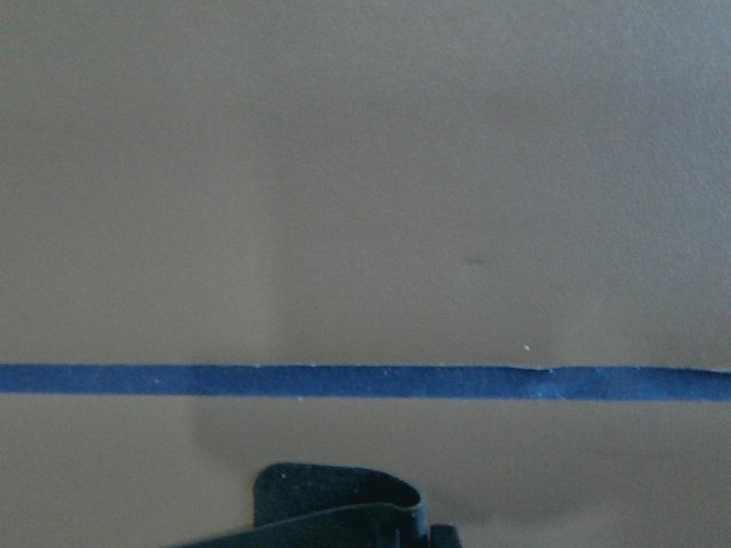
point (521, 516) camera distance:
6.3 in
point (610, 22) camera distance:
5.5 in
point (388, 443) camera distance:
6.3 in
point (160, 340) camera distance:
6.5 in
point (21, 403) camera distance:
6.9 in
